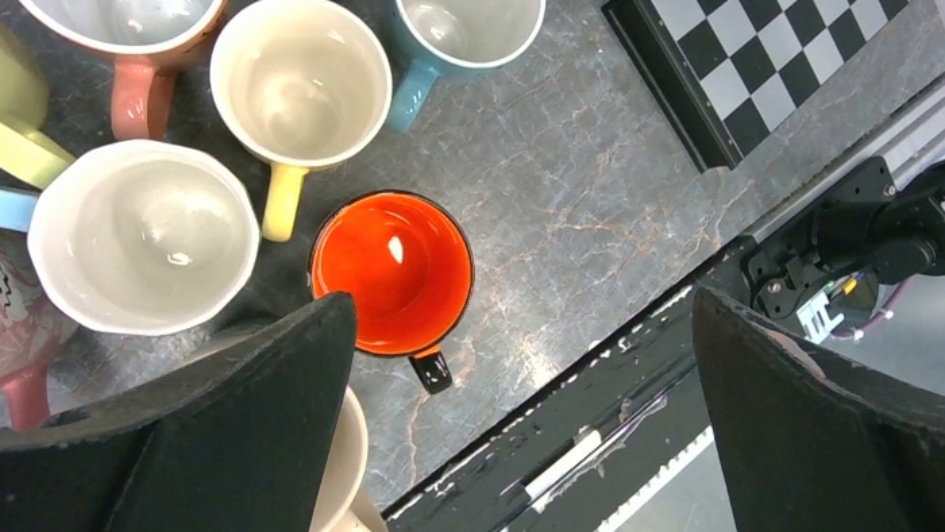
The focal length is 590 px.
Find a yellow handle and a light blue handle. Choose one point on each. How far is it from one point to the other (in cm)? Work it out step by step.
Yellow handle: pixel (286, 176), depth ≈ 27.7 cm
Light blue handle: pixel (413, 88), depth ≈ 30.7 cm
Difference across the image ≈ 7.3 cm
Depth difference = 30.7 − 27.7 = 3.0 cm
Straight-line distance = √(difference across the image² + depth difference²) = √(7.3² + 3.0²) = 7.9 cm
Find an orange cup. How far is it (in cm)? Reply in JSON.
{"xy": [390, 250], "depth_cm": 36.1}
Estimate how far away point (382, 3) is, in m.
0.39
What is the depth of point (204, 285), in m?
0.27
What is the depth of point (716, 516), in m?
0.50
